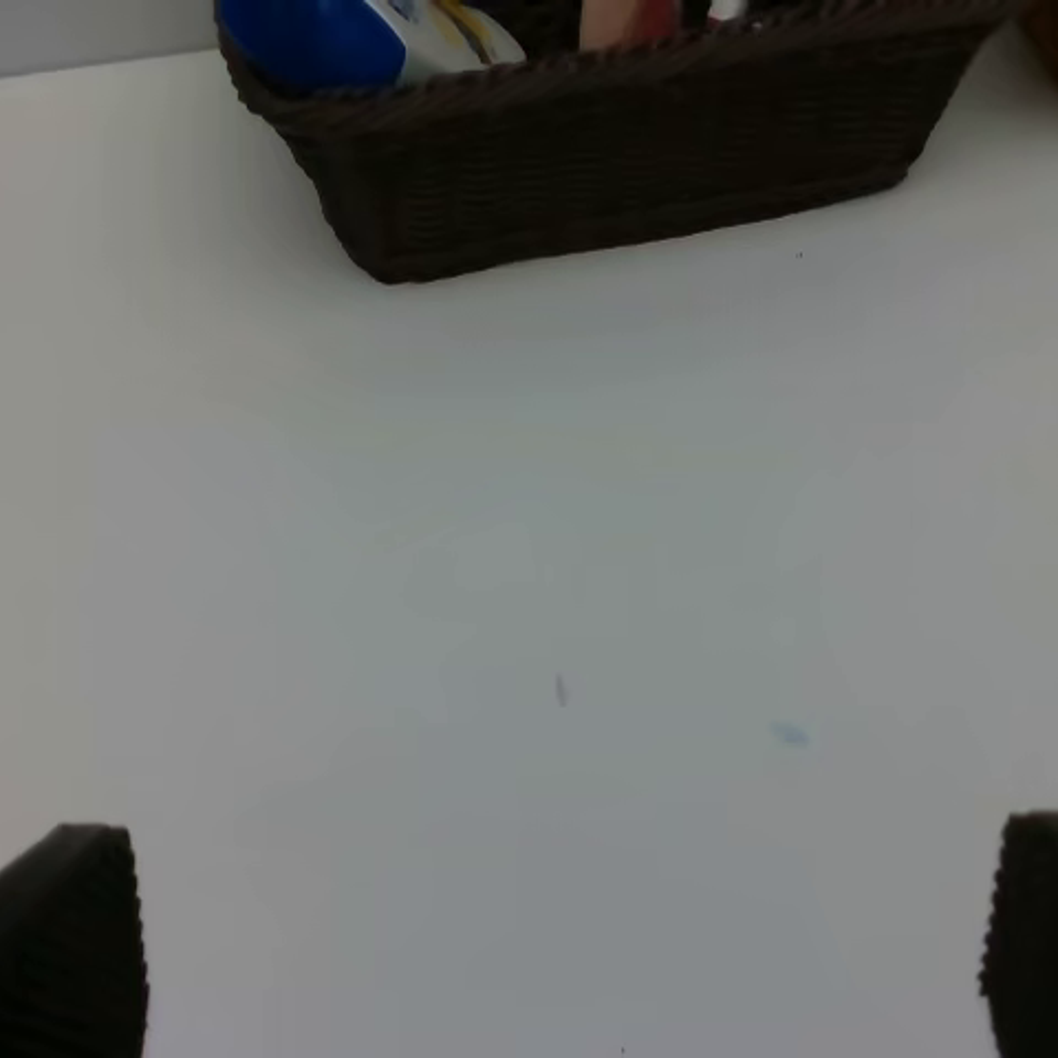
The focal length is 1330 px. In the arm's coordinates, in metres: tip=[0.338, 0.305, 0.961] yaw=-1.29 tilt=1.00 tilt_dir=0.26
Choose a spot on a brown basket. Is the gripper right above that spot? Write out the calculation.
Brown basket: at (783, 111)
Spot straight below the gripper: below the image
Error right in the image ≈ 0.101 m
Error up in the image ≈ 0.364 m
Image right, in the arm's axes = (cos(yaw), sin(yaw)) = (cos(-1.29), sin(-1.29)) = (0.277, -0.961)
Image up, in the arm's axes = (-sin(yaw), cos(yaw)) = (0.961, 0.277)
Move = error right × image right + error up × image up = 0.101 × (0.277, -0.961) + 0.364 × (0.961, 0.277) = (0.378, 0.004) m
New position = tip + move = (0.338, 0.305) + (0.378, 0.004) = (0.716, 0.309) m
Distance to move = √(0.378² + 0.004²) = 0.378 m
Lined up (within 0.02 m)? 0.378 ≥ 0.02, so no
